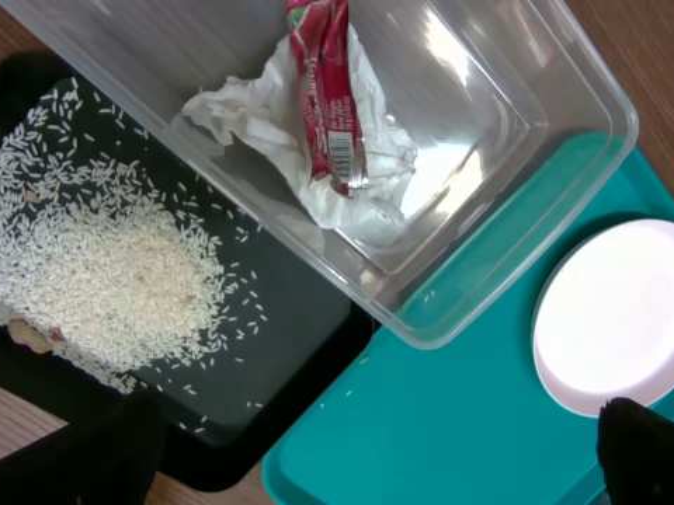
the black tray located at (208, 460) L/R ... left
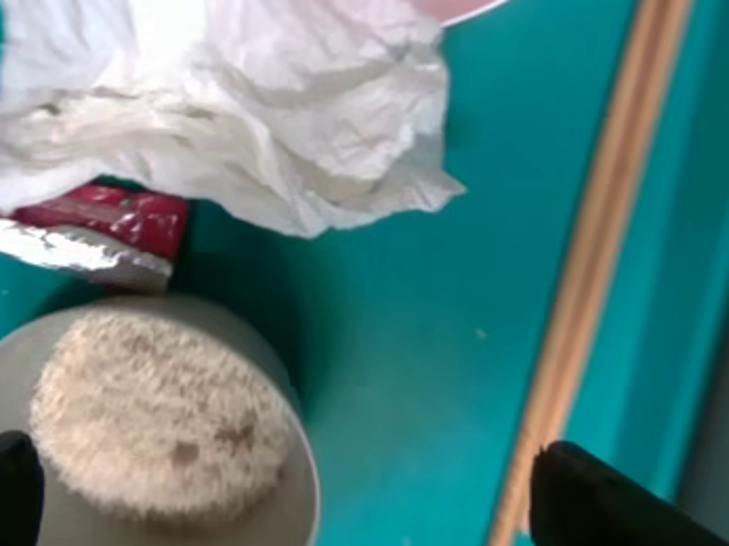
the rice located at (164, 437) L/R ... left
